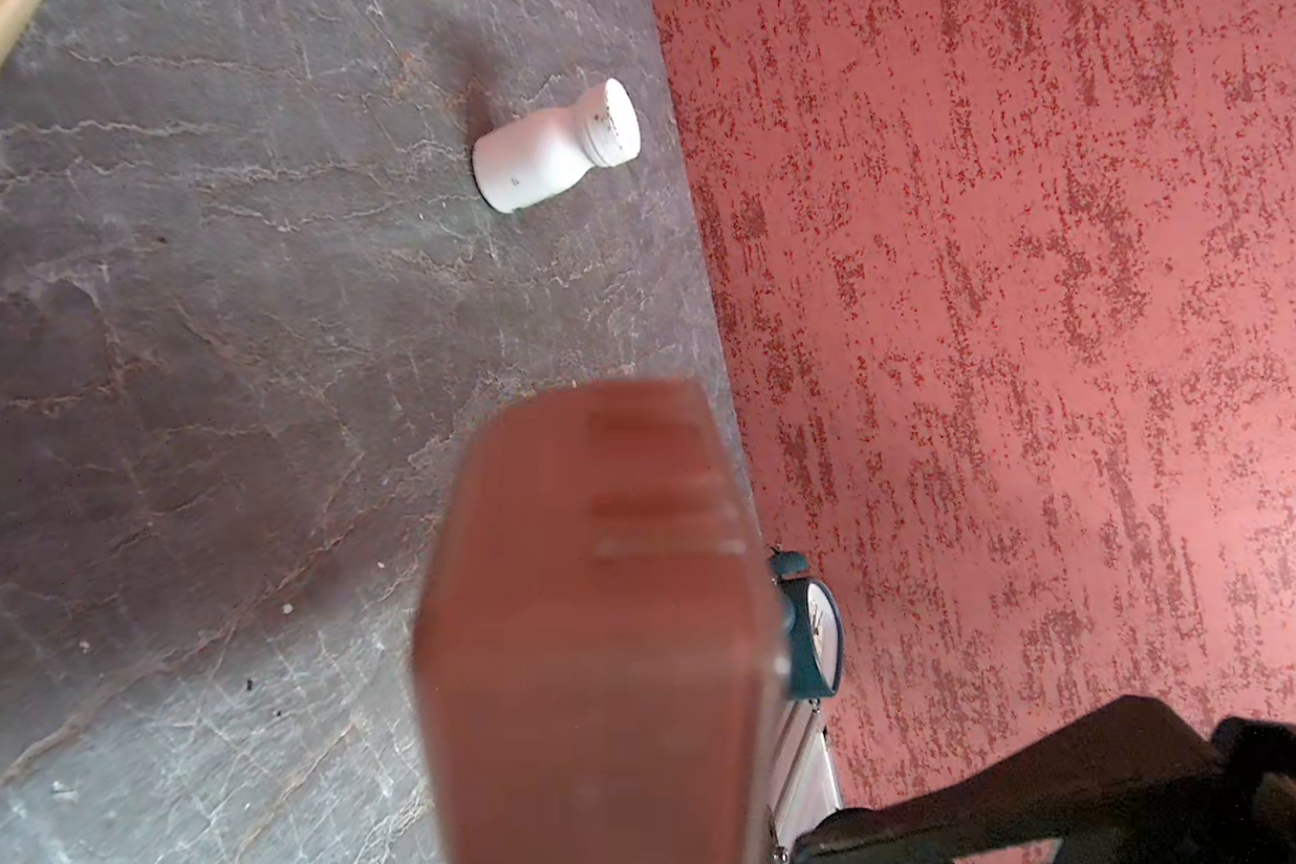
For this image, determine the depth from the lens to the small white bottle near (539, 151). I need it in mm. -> ~314 millimeters
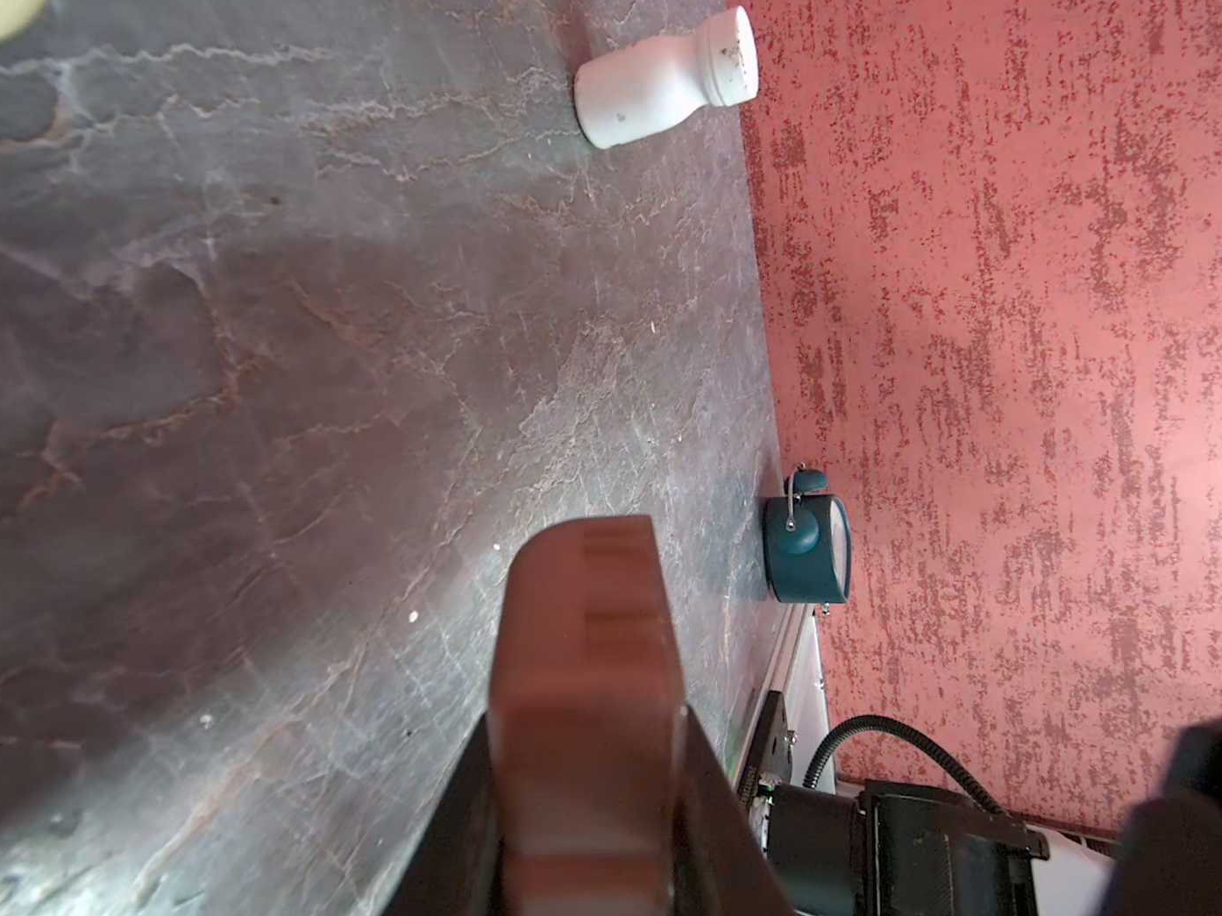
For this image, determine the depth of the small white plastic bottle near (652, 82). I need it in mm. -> ~244 millimeters
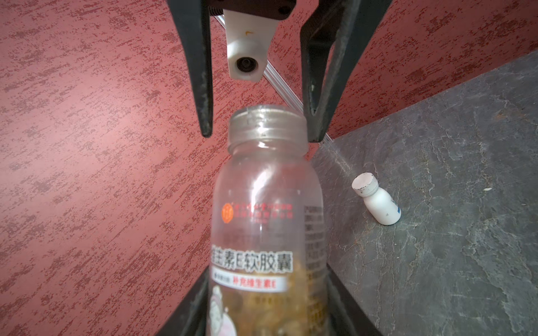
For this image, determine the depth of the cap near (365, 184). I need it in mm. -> ~258 millimeters
